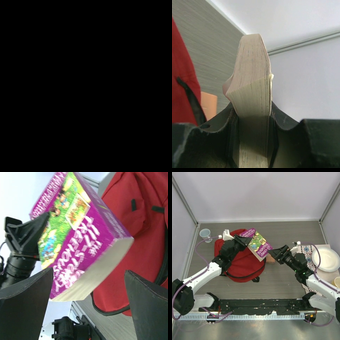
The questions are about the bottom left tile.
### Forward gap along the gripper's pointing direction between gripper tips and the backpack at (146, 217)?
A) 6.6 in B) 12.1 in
A

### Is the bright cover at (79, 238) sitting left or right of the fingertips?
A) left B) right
A

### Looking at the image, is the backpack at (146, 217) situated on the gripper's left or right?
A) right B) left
A

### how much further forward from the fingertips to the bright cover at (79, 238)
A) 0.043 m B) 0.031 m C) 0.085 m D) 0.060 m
A

